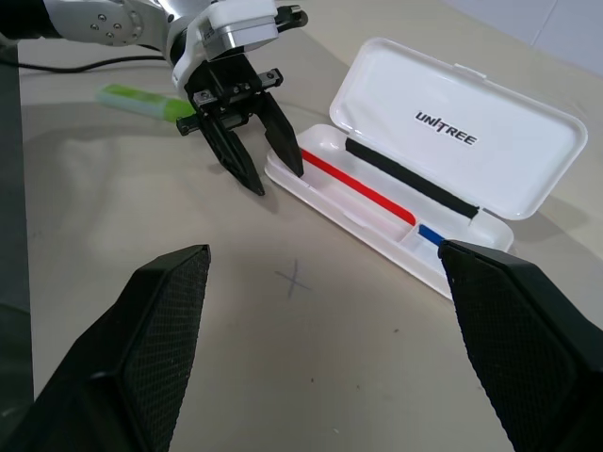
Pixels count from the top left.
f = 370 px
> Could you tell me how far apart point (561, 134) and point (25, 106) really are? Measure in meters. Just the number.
0.473
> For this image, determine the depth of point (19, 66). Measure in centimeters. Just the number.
41.0
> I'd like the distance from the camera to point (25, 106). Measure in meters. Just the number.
0.364
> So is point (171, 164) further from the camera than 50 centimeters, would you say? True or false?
false
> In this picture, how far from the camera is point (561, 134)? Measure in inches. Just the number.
10.5
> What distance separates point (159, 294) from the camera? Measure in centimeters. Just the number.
6.9
